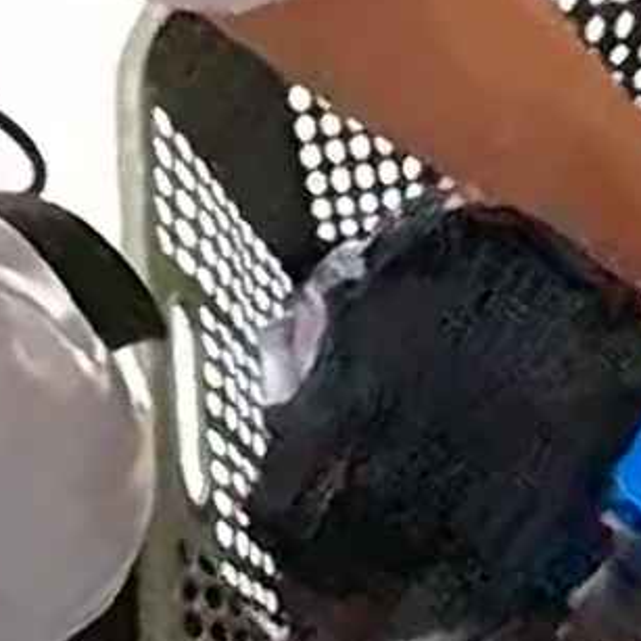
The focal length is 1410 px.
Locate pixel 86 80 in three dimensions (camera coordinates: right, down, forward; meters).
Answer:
(-0.104, -0.107, 0.640)

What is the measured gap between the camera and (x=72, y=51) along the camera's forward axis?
0.634 metres

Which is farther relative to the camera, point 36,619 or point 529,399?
point 529,399

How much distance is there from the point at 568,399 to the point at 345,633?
0.561 feet

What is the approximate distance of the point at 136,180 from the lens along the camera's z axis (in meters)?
0.664

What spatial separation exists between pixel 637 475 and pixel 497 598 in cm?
9.4

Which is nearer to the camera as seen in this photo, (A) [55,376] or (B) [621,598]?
(A) [55,376]

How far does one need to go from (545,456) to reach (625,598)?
80mm

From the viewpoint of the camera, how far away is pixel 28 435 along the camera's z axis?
466 mm

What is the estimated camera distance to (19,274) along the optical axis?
47.1 cm

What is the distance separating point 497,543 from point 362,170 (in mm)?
260

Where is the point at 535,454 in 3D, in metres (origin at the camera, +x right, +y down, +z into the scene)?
(0.107, 0.066, 0.695)

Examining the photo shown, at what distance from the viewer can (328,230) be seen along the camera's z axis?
2.930 feet

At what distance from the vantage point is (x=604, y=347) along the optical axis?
685mm

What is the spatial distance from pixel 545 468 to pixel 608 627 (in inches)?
3.24

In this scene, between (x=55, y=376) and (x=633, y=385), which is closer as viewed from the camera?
(x=55, y=376)

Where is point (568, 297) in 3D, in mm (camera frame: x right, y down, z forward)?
(123, -11, 693)

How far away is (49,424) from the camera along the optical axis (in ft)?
1.568

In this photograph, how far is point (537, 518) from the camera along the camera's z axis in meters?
0.691

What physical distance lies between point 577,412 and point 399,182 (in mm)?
231

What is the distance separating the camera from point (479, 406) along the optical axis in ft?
2.326
